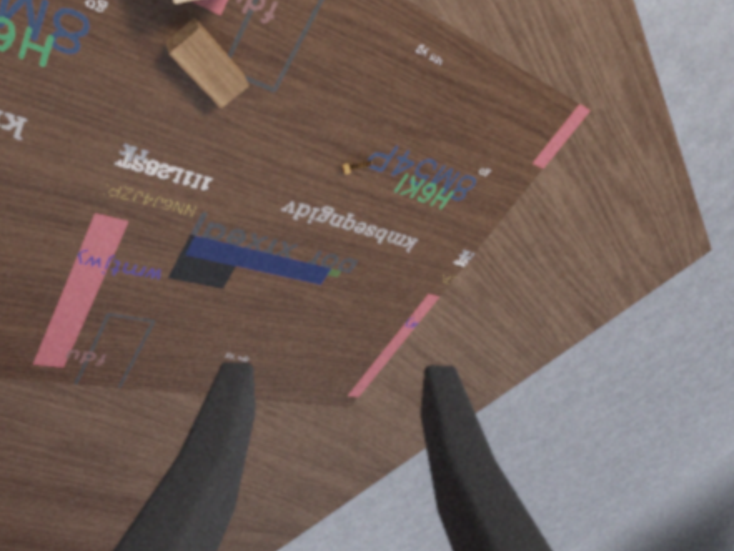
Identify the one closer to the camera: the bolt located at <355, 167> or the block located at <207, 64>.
the block

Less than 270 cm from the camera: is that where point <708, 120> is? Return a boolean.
true

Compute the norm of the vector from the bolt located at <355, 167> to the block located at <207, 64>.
around 12.1 cm

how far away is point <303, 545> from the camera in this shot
around 270.0 cm

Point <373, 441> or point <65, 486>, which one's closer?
point <65, 486>

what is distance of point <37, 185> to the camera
around 33.3 cm

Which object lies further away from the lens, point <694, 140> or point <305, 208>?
point <694, 140>

